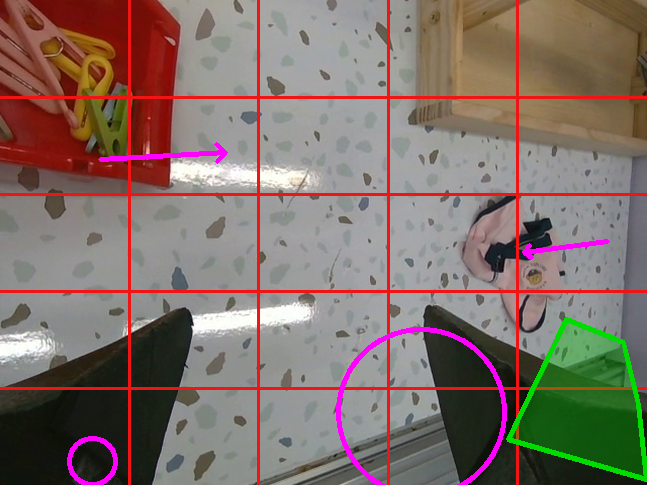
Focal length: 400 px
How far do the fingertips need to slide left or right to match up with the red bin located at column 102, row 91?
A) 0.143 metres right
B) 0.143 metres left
B) 0.143 metres left
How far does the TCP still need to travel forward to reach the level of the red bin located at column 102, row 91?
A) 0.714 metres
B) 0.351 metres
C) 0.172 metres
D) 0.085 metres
C) 0.172 metres
